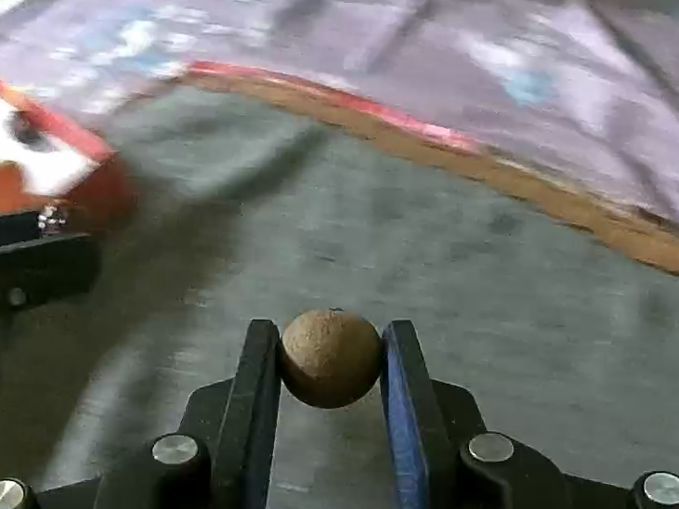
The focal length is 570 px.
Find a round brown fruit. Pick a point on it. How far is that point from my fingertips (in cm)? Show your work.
Where the fingertips would meet: pixel (324, 353), depth ≈ 12.9 cm
Round brown fruit: pixel (331, 359), depth ≈ 10.9 cm
Forward = object depth − fingertip depth = 10.9 − 12.9 = -2.0 cm
Right of the fingertips ≈ 0.1 cm
Down from the fingertips ≈ -0.4 cm
Distance = √(forward² + right² + down²) = √((-2.0)² + 0.1² + (-0.4)²) = 2.0 cm
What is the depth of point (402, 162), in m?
0.25
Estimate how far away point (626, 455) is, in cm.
15.0
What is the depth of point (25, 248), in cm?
13.7
